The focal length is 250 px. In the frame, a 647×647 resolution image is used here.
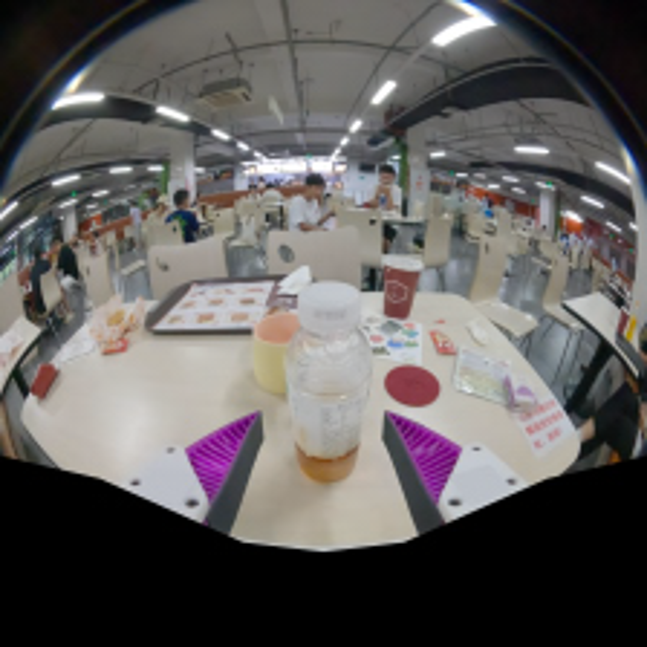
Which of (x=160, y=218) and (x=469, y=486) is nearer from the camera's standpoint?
(x=469, y=486)

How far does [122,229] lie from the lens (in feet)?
16.234

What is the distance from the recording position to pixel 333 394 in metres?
0.163

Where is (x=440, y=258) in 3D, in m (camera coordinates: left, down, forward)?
(-0.979, -0.540, 1.919)

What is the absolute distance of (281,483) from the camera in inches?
9.08

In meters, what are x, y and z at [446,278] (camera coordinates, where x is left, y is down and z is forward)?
(-1.696, -0.610, 3.183)

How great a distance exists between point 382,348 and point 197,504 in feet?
1.377

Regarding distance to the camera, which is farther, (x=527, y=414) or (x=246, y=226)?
(x=246, y=226)

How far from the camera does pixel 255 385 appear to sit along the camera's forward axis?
36.6 cm

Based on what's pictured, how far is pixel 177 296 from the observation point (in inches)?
25.18

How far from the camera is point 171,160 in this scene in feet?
17.279

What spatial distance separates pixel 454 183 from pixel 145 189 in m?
9.630

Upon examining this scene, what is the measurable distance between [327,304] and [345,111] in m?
7.177

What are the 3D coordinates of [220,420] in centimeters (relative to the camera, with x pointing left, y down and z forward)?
(13.9, 13.2, 30.3)

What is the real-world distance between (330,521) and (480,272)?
1.484 metres

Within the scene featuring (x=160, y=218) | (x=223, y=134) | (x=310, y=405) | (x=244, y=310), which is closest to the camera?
(x=310, y=405)

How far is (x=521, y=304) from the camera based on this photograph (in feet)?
8.053

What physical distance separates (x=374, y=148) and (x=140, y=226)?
7.264 metres

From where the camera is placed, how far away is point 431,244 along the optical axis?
1791 millimetres

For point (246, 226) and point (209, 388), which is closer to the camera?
point (209, 388)

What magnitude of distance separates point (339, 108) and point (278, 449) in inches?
279.28

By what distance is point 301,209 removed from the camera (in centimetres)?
237.9

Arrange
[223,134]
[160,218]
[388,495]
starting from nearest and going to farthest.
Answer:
[388,495], [160,218], [223,134]
